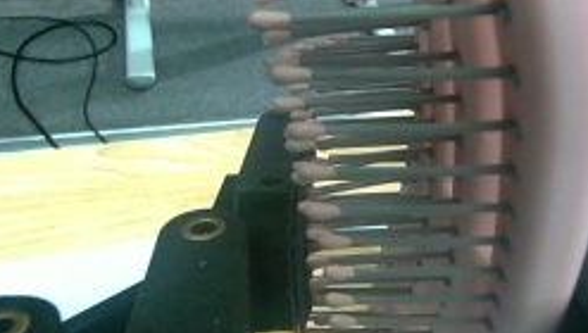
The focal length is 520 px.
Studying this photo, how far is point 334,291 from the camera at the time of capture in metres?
0.080

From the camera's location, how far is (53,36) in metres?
1.431

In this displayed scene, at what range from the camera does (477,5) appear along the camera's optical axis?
0.166 ft

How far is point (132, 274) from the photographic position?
0.863 feet

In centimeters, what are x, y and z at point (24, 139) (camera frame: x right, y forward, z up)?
(-58.3, 116.3, 6.2)

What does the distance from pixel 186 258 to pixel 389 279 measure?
2.8cm

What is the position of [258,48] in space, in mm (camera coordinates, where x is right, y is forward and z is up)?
(-102, 1503, 345)

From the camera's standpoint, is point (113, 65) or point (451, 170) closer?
point (451, 170)

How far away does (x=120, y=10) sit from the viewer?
61.17 inches

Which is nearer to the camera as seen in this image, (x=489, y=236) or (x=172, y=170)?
(x=489, y=236)

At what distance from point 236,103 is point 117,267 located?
1086 millimetres

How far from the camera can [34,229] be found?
0.298m

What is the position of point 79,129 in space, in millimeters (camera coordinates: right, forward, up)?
(-482, 1202, 86)

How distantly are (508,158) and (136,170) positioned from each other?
30.5cm

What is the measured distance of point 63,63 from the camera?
1.357 metres

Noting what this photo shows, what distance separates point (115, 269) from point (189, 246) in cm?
20.8

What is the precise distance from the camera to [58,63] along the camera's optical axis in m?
1.354

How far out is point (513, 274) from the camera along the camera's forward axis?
0.064 metres

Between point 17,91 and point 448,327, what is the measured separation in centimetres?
138.9

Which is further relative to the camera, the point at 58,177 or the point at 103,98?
the point at 103,98

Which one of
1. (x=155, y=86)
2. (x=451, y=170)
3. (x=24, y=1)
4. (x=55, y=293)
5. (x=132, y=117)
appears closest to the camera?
(x=451, y=170)

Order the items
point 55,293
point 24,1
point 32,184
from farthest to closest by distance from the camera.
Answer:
point 24,1 > point 32,184 > point 55,293
